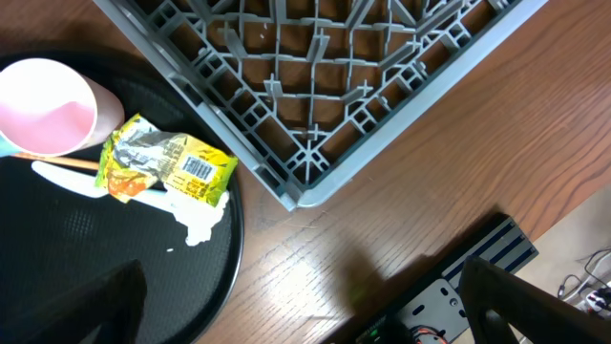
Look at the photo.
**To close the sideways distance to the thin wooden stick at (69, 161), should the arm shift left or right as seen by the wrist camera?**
left

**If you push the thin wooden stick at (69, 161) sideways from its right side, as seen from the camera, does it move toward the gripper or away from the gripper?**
away from the gripper

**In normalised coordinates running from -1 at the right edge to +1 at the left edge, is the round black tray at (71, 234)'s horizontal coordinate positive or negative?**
positive

